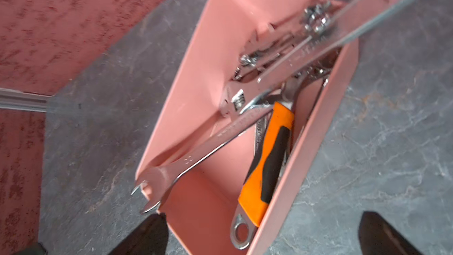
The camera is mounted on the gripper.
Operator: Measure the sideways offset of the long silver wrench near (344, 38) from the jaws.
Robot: Right: 5.9 cm
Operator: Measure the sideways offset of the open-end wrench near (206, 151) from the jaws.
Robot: Left: 5.7 cm
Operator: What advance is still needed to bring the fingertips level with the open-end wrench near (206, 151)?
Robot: Approximately 12.9 cm
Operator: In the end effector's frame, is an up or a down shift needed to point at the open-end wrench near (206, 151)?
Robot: Down
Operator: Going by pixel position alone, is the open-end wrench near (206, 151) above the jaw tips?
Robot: Yes
